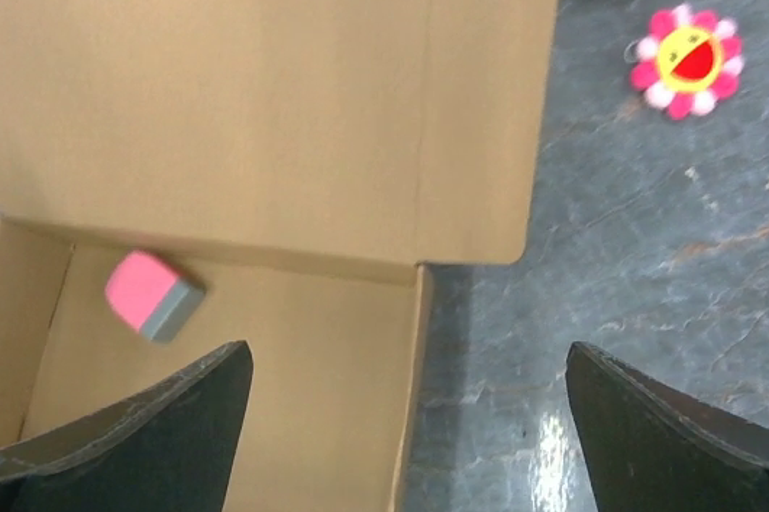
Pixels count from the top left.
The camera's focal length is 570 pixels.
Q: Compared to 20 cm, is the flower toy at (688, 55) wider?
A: no
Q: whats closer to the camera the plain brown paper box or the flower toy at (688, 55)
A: the plain brown paper box
